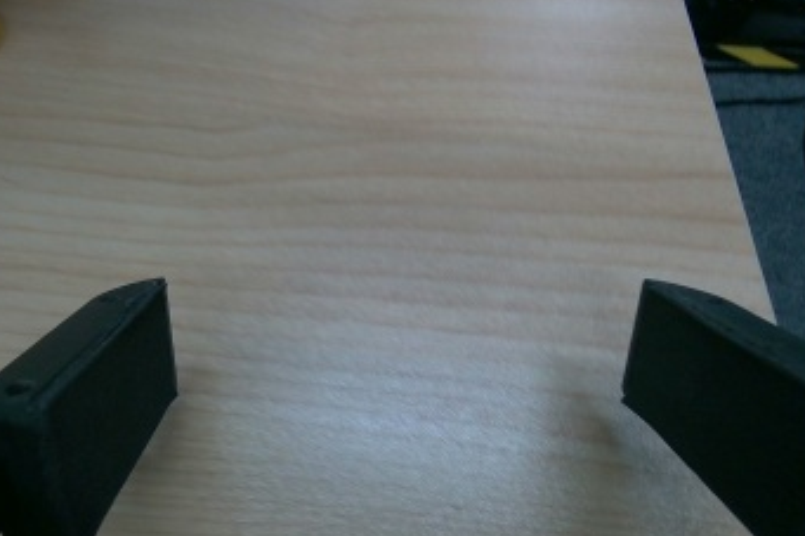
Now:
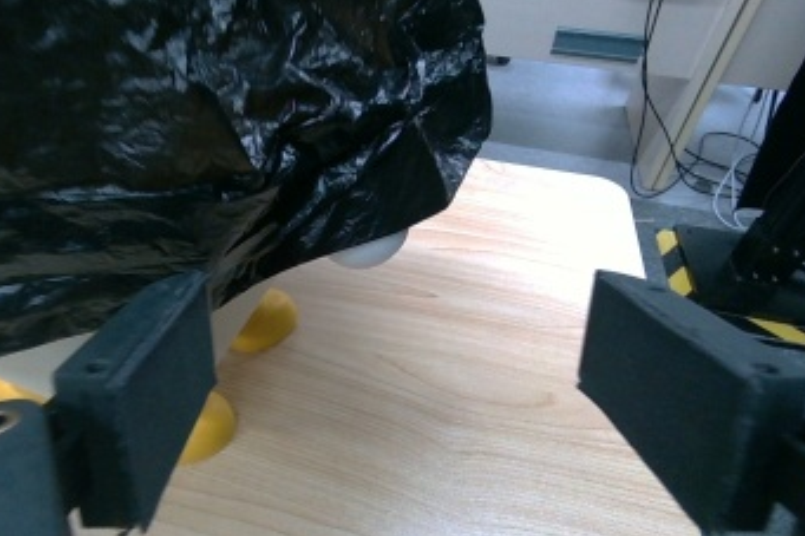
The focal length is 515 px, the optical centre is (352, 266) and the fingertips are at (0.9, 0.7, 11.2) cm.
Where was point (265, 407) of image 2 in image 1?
[44, 9]
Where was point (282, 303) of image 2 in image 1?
out of view
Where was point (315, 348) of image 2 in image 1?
out of view
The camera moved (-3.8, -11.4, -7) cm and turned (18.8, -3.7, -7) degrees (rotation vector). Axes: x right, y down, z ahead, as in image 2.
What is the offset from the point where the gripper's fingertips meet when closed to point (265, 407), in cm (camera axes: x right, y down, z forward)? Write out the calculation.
Same point in image 1: (44, 9)
Lens distortion: small
Without the rotation = (44, 9) rotated by (-18.8, 3.7, 7) degrees = (136, 173)
Disparity in y = 173 − 407 = -234 px
Pixels from centre = 173 − 266 = -93 px
Depth = (focal length × move down − pixels from centre × move ahead) / disparity = (515 × (-11.4) − (-93) × (-7)) / (-234) = (-5871 − 651) / (-234) = -6522 / (-234) = 27.9 cm
Right of the camera = (x − centre x) × depth / focal length = (265 − 352) × 27.9 / 515 = -4.7 cm
Down from the camera = (y − centre y) × depth / focal length = (407 − 266) × 27.9 / 515 = 7.6 cm
Offset = (right, down, depth) − fingertips = (-4.7, 7.6, 27.9) − (0.9, 0.7, 11.2) = (-5.6, 6.9, 16.7) cm
If I closed now, would that point be between the fingertips? no
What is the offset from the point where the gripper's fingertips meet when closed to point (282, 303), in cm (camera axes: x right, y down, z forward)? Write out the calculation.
Same point in image 1: out of view, so can't triangulate
Depth ≈ 31.0 cm
Right of the camera = (x − centre x) × depth / focal length = (282 − 352) × 31.0 / 515 = -4.2 cm
Down from the camera = (y − centre y) × depth / focal length = (303 − 266) × 31.0 / 515 = 2.2 cm
Offset = (right, down, depth) − fingertips = (-4.2, 2.2, 31.0) − (0.9, 0.7, 11.2) = (-5.1, 1.5, 19.8) cm
If I closed now, would that point be between the fingertips? no
